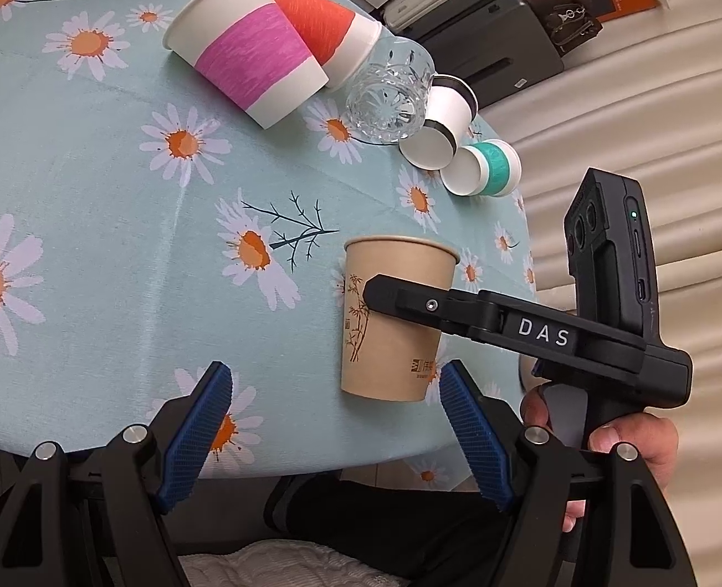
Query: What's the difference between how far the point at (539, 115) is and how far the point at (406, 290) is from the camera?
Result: 852mm
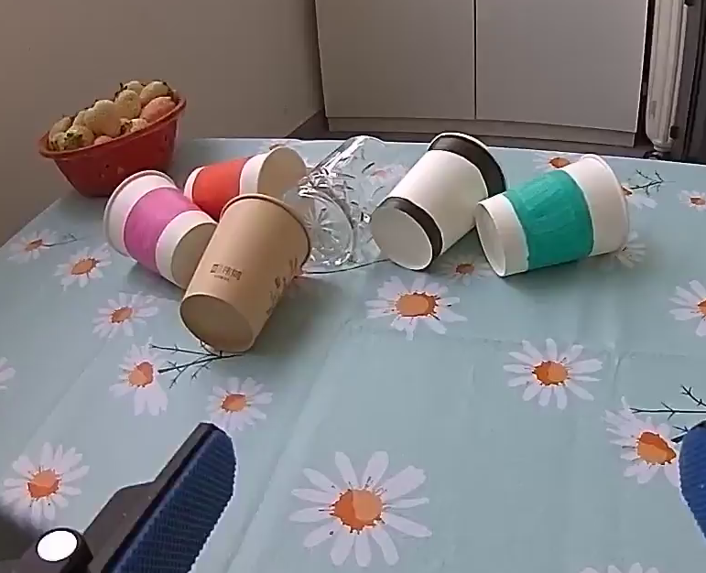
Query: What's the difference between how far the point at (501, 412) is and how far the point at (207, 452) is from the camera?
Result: 187mm
